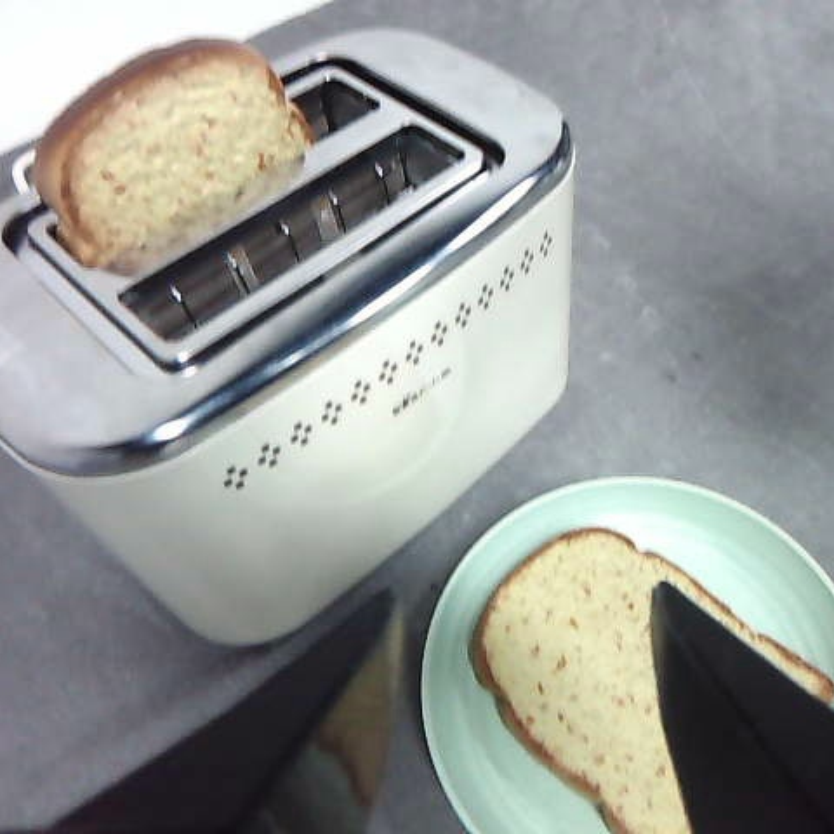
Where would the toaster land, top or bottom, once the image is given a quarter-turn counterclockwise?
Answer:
bottom
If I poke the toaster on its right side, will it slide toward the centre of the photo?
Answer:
no
